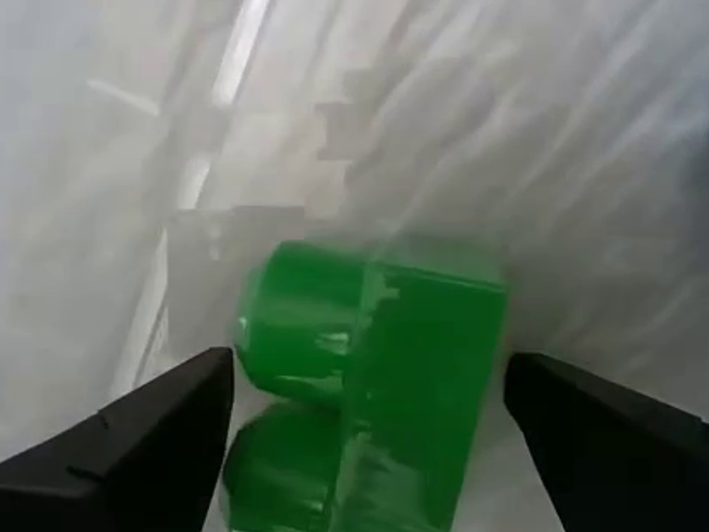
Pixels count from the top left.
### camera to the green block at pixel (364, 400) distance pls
Approximately 8.2 cm.

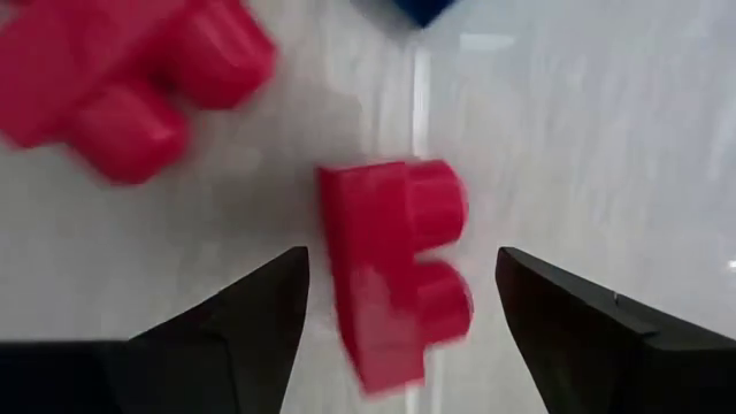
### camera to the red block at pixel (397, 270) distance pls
Approximately 10.2 cm.

